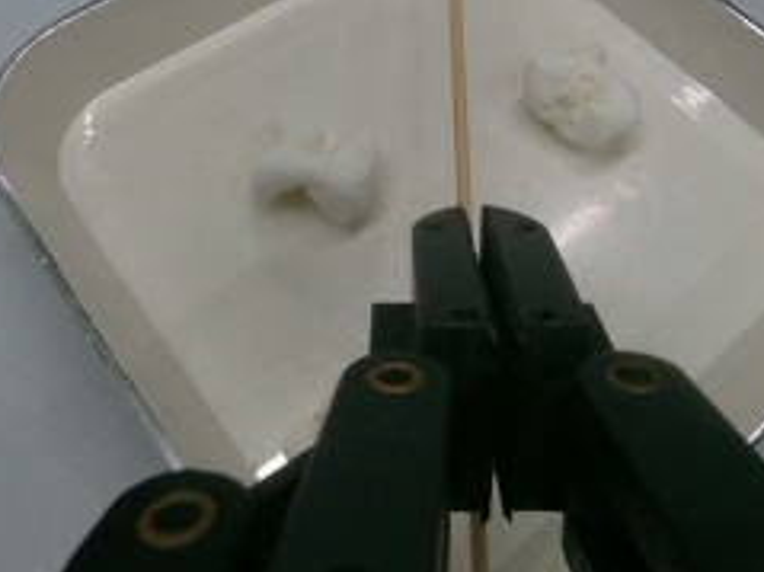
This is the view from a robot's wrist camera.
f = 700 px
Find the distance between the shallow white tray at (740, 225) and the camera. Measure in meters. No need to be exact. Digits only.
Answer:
0.15
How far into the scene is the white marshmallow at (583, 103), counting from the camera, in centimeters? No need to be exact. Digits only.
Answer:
15
